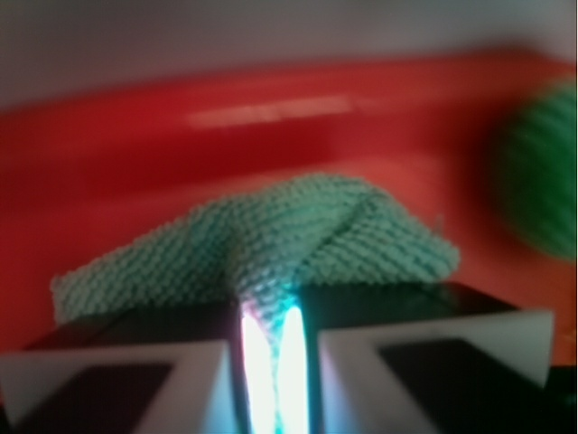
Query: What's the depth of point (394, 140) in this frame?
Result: From the viewpoint of this photo, point (394, 140) is 7 cm away.
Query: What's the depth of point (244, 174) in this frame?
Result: From the viewpoint of this photo, point (244, 174) is 7 cm away.
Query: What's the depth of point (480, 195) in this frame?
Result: From the viewpoint of this photo, point (480, 195) is 7 cm away.
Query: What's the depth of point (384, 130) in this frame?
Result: From the viewpoint of this photo, point (384, 130) is 6 cm away.
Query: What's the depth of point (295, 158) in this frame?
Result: From the viewpoint of this photo, point (295, 158) is 7 cm away.
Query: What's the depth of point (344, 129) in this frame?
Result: From the viewpoint of this photo, point (344, 129) is 6 cm away.
